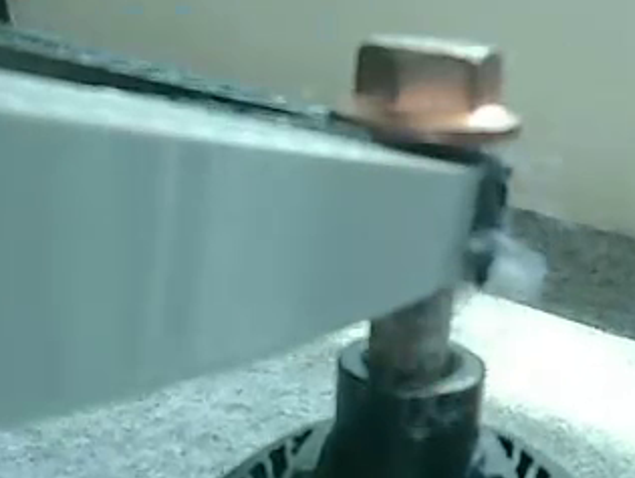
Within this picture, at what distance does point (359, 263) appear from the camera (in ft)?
0.25

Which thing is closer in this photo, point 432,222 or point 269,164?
point 269,164

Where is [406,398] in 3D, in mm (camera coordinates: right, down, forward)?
(10, 18, 101)

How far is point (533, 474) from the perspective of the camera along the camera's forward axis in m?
0.11

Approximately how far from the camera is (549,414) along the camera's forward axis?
351 mm

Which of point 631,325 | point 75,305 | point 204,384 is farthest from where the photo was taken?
point 631,325

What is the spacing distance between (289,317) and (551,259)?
16.55 inches

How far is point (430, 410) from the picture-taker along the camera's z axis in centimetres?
10.2

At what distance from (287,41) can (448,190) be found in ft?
1.74

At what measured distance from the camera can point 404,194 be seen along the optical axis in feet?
0.26

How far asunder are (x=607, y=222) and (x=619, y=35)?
0.344 feet

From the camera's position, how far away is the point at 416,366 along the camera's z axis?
102mm

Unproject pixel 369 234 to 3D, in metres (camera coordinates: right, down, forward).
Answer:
(0.004, 0.000, 0.076)

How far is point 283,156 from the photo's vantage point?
65 mm

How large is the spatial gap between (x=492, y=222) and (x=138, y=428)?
28.5 cm

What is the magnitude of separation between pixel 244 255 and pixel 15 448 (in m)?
0.31

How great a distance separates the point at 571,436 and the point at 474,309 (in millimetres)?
100

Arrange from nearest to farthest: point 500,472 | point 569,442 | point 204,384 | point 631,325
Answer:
1. point 500,472
2. point 569,442
3. point 204,384
4. point 631,325

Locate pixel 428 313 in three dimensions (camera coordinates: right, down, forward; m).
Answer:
(0.012, 0.008, 0.100)

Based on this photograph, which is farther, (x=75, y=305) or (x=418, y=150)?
(x=418, y=150)

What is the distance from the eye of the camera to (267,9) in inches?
23.65

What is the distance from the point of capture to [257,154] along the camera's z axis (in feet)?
0.20

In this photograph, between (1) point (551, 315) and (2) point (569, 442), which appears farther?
(1) point (551, 315)
